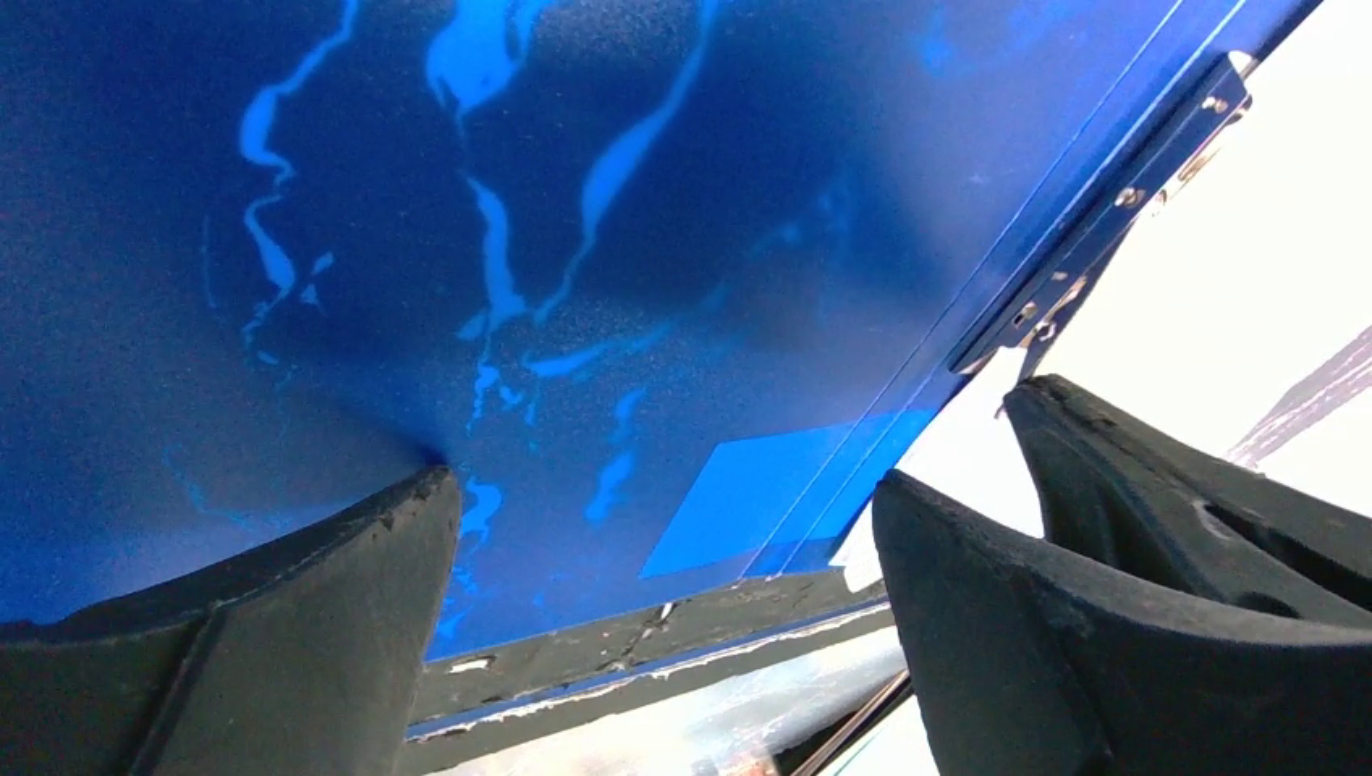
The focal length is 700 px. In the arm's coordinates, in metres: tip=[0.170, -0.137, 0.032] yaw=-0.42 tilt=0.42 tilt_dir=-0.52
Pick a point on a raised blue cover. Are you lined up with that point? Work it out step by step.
Raised blue cover: at (567, 243)
Spot straight below the gripper: (629, 413)
Error right in the picture ≈ -0.008 m
Error up in the picture ≈ 0.053 m
Picture right, in the arm's axes = (cos(yaw), sin(yaw)) = (cos(-0.42), sin(-0.42)) = (0.913, -0.408)
Picture up, in the arm's axes = (-sin(yaw), cos(yaw)) = (0.408, 0.913)
Move = error right × picture right + error up × picture up = -0.008 × (0.913, -0.408) + 0.053 × (0.408, 0.913) = (0.014, 0.052) m
Goal = tip + move = (0.170, -0.137) + (0.014, 0.052) = (0.184, -0.085) m
Length of the move = √(0.014² + 0.052²) = 0.054 m
Lined up (within 0.02 m)? 0.054 ≥ 0.02, so no
